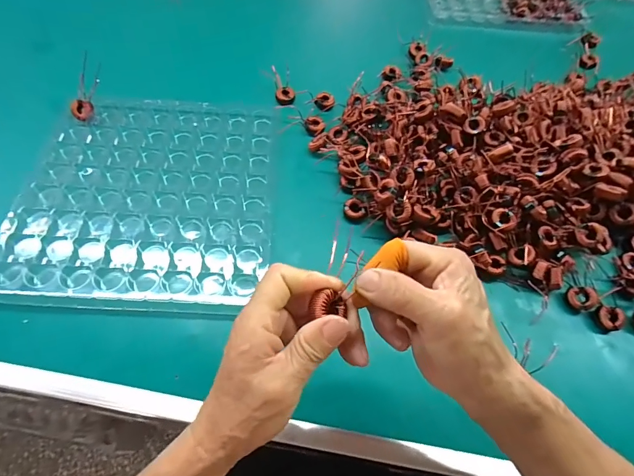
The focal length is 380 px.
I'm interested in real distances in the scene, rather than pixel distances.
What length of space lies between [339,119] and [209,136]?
0.572 feet

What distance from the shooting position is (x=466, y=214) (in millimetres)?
437

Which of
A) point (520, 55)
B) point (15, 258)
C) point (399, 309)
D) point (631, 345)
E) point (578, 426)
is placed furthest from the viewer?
point (520, 55)

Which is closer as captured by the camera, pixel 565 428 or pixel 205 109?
pixel 565 428

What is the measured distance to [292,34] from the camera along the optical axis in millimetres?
842

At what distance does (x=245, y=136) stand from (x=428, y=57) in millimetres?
320

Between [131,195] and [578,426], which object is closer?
[578,426]

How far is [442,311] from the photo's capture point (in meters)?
0.222

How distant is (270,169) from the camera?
471mm

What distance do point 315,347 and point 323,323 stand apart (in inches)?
0.59

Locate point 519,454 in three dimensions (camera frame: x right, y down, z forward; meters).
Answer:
(0.140, 0.151, 0.272)

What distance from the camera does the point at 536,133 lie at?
470 millimetres

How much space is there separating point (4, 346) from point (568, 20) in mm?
940

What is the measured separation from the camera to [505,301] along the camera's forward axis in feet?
1.386

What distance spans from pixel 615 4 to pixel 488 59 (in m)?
0.306

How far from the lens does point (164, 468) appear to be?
0.232m

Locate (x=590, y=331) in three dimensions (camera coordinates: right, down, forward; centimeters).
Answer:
(28.8, 9.9, 41.8)

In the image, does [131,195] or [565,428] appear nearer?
[565,428]

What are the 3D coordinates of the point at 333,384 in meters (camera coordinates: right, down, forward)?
(0.015, 0.143, 0.370)

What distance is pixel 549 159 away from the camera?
43.6 centimetres

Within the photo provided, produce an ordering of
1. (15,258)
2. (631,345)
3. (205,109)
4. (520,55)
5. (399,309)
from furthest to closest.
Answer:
1. (520,55)
2. (205,109)
3. (631,345)
4. (15,258)
5. (399,309)

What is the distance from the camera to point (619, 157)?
1.449ft

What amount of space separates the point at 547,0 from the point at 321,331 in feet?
2.558
